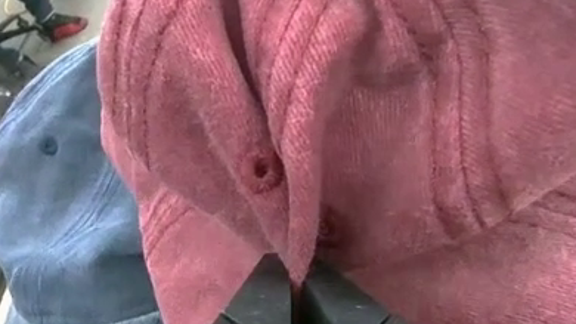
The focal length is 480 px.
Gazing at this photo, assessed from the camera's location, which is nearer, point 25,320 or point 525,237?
point 525,237

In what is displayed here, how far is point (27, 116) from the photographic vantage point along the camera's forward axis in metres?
0.229

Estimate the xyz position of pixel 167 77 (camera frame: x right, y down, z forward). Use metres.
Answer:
(-0.026, -0.018, 0.101)

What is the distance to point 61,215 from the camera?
0.694ft

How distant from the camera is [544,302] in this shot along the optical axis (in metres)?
0.104

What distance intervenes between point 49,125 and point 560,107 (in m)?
0.211

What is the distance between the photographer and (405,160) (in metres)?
0.104

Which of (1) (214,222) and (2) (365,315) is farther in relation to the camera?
(1) (214,222)

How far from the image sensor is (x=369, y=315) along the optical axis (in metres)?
0.073

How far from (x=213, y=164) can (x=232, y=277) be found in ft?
0.092

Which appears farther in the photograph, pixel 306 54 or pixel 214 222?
pixel 214 222

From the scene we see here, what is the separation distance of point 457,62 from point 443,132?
14 millimetres

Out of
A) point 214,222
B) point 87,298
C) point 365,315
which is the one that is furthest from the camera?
point 87,298

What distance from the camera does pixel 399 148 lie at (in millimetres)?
104

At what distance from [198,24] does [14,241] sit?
0.547 ft

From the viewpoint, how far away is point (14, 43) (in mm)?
2962

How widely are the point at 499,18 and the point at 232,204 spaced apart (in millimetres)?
66

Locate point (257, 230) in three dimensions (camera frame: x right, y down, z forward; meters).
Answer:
(-0.007, 0.016, 0.109)

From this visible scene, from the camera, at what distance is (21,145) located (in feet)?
0.745

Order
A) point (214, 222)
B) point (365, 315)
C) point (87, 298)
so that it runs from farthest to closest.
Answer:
point (87, 298) > point (214, 222) > point (365, 315)

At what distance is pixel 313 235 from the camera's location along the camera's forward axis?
0.320 ft

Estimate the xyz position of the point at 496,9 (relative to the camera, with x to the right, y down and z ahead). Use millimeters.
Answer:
(39, -29, 96)
